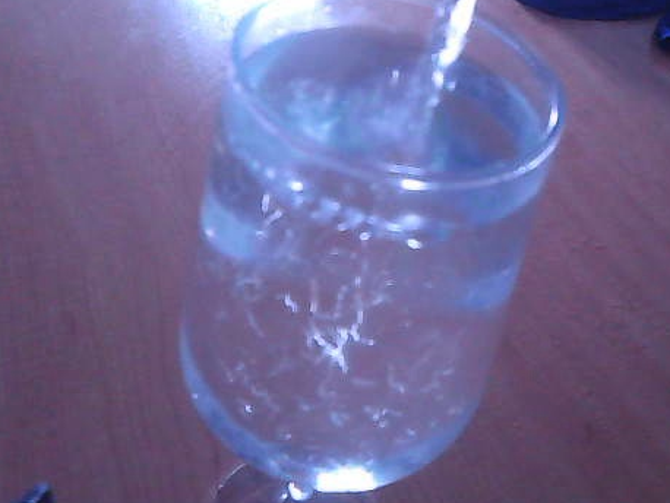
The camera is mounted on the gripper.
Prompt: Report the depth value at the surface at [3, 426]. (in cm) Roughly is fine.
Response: About 29 cm.

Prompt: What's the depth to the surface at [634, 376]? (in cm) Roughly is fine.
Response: Its depth is about 35 cm.

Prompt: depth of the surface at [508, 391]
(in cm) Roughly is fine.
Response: The camera is 33 cm from the surface at [508, 391].

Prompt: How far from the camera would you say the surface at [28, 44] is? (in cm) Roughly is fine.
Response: I'd say 46 cm.

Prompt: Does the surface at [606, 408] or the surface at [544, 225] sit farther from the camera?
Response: The surface at [544, 225] is the more distant one.

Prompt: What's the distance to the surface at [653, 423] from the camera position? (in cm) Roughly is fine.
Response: Roughly 33 cm.

